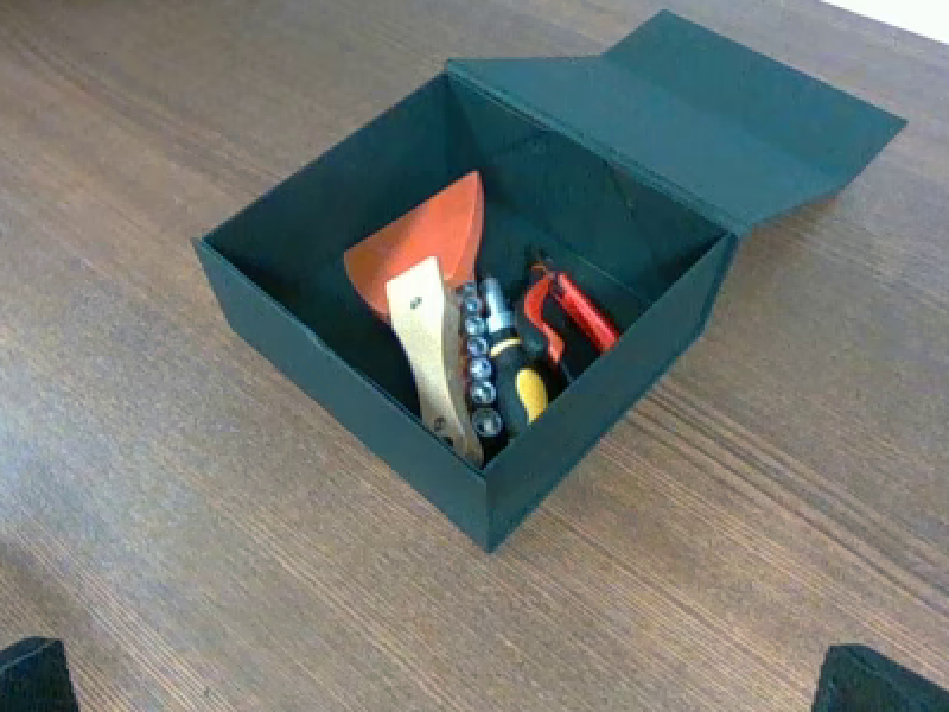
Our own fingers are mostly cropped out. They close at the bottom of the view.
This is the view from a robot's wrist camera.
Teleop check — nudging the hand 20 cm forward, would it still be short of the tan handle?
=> yes
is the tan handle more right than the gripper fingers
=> no
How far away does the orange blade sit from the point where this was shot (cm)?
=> 43.6 cm
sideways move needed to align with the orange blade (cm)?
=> left by 0.6 cm
